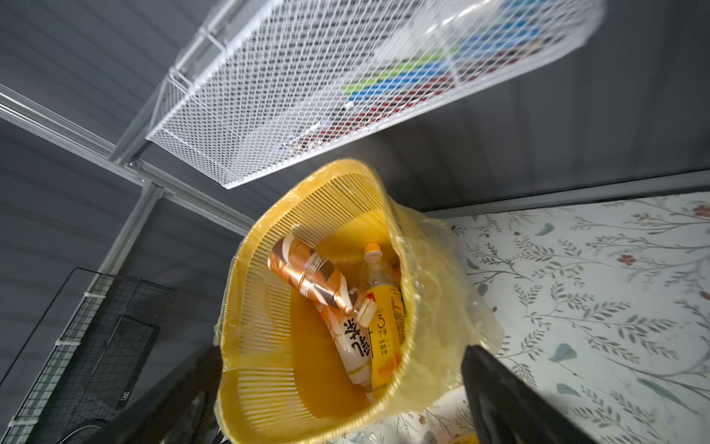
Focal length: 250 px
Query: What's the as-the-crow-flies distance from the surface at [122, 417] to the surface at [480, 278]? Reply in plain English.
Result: The distance of the surface at [122, 417] from the surface at [480, 278] is about 18.4 in.
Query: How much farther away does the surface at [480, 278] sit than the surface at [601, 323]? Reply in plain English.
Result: The surface at [480, 278] is farther from the camera than the surface at [601, 323] by 4.2 in.
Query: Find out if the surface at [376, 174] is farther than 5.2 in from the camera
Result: yes
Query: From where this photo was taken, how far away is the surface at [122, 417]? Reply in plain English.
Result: The surface at [122, 417] lies at roughly 2.5 in from the camera.
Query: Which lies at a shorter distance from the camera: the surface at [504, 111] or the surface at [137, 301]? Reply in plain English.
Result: Of the surface at [504, 111] and the surface at [137, 301], the shallower in depth is the surface at [504, 111].
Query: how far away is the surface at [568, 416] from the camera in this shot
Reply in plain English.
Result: The surface at [568, 416] has a depth from the camera of 11.9 in.
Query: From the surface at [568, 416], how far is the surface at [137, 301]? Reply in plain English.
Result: The segment joining the surface at [568, 416] and the surface at [137, 301] has a length of 32.4 in.
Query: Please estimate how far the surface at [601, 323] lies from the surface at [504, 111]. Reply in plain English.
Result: The surface at [601, 323] and the surface at [504, 111] sit about 11.1 in from each other.
